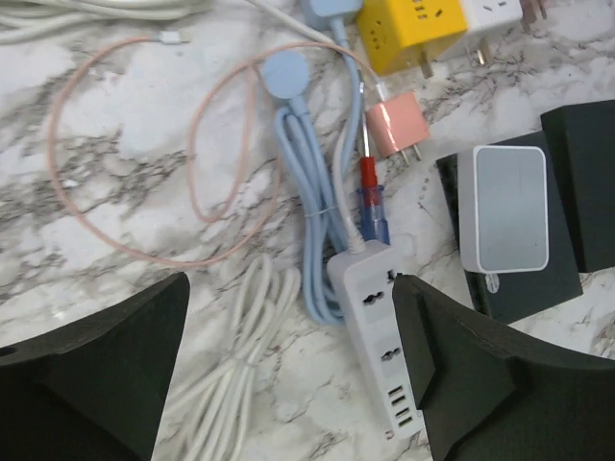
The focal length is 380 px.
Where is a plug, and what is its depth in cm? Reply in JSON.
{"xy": [405, 33], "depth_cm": 27.4}
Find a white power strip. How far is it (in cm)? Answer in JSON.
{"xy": [361, 278], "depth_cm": 26.8}
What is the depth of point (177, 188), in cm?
29.6
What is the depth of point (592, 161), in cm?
35.1
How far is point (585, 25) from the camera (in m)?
0.382
